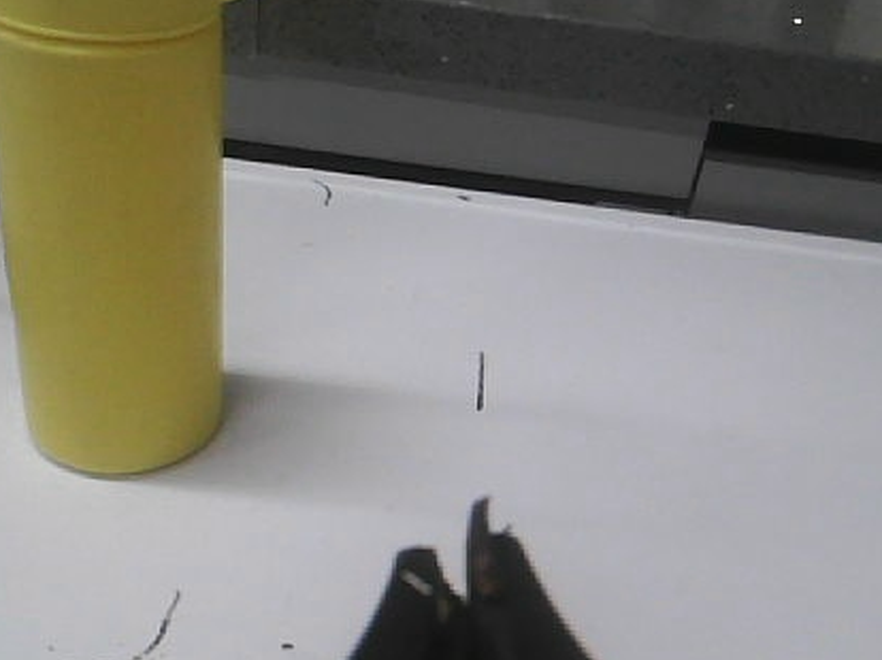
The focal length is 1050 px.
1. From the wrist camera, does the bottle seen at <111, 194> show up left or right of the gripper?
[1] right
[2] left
2
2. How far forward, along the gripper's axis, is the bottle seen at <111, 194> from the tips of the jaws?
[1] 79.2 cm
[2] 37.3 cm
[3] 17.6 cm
3
